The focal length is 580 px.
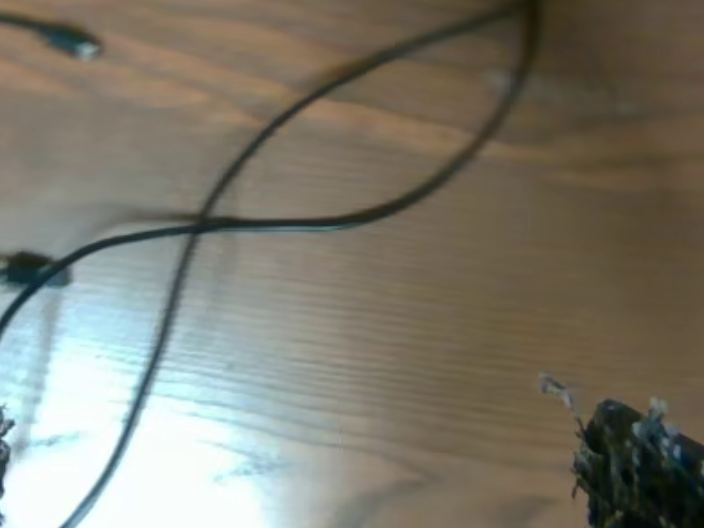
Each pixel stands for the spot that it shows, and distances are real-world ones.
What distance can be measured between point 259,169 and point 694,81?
0.789 ft

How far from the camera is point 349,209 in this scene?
315 millimetres

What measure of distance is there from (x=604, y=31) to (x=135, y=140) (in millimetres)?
254

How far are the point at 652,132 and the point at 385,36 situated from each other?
0.513ft

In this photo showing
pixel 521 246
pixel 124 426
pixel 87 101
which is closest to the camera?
pixel 87 101

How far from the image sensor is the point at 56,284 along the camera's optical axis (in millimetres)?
292

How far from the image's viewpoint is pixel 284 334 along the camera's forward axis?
0.318 meters

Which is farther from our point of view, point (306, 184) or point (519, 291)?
point (519, 291)

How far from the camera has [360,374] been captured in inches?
12.97

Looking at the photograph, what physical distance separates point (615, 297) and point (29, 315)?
32.3 centimetres

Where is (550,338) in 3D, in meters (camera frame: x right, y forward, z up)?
(0.110, 0.346, -0.042)

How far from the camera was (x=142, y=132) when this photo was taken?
290mm

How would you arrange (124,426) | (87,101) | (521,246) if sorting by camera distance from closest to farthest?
(87,101), (124,426), (521,246)

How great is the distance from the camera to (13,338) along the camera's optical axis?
292mm

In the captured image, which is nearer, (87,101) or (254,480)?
(87,101)

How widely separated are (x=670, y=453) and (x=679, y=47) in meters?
0.322

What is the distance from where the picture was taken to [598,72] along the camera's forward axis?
32.9cm

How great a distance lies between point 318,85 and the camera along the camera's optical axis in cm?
30.3

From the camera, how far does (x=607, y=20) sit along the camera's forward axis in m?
0.326

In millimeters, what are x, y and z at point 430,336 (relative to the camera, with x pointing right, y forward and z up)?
(42, 333, -40)

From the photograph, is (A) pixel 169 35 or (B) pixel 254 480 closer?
(A) pixel 169 35

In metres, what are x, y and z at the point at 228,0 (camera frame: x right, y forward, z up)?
(-0.063, 0.289, 0.134)

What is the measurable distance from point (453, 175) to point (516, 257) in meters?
0.058
